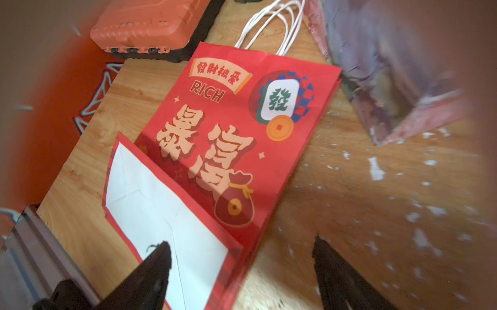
Robot, how far forward along the tool axis is the red paper bag at [226, 132] from your fingertips in millimetres? No need to be exact. Digits only.
135
Estimate the sideways and vertical offset of the red paper bag at [226, 132] from the gripper's line of sight. I need it in millimetres. No need to be exact.
22 to the left, 12 up
